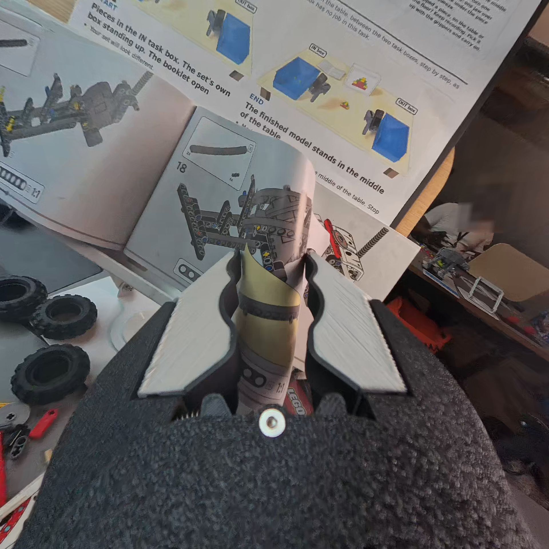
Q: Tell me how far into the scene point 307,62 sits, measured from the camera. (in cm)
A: 16.2 centimetres
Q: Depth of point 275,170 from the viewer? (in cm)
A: 12.7 centimetres
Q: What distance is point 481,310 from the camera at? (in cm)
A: 125.7 centimetres
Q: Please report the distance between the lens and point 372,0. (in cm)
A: 15.7 centimetres
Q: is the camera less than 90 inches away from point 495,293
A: Yes
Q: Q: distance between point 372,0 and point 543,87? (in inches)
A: 152.6 inches
